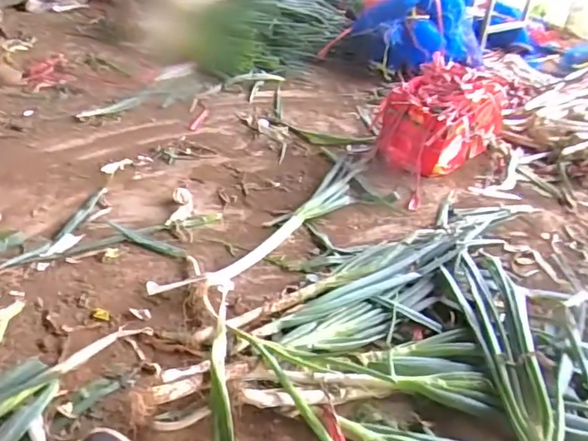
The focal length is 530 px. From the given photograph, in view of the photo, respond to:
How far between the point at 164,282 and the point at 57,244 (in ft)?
1.027

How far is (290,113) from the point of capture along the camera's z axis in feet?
7.044

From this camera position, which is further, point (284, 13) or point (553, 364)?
point (284, 13)

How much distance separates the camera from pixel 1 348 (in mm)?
1045

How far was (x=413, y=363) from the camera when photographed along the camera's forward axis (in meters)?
1.066

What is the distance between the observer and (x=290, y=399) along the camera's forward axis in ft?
3.098

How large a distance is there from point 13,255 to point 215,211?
0.526 m

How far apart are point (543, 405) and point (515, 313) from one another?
219 mm

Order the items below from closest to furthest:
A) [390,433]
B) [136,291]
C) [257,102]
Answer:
[390,433]
[136,291]
[257,102]

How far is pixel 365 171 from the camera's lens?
1.848 meters

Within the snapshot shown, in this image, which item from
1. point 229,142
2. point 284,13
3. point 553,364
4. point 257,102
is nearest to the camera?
point 553,364

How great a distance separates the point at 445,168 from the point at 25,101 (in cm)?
161.9

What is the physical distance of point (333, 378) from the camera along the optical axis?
984 mm

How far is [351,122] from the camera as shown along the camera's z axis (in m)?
2.114

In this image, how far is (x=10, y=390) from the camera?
3.086ft

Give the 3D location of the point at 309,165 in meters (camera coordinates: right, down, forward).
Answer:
(0.052, -0.188, 1.795)

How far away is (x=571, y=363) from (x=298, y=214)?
0.769 meters

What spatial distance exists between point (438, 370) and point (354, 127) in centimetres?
123.5

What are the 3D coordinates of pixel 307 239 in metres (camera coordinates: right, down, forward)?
(0.036, 0.052, 1.444)

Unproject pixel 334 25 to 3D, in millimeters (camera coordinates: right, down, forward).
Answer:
(216, -1032, 2785)

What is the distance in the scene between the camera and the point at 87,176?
1.635 meters

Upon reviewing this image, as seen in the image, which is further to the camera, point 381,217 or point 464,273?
point 381,217

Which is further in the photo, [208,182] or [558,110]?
[558,110]
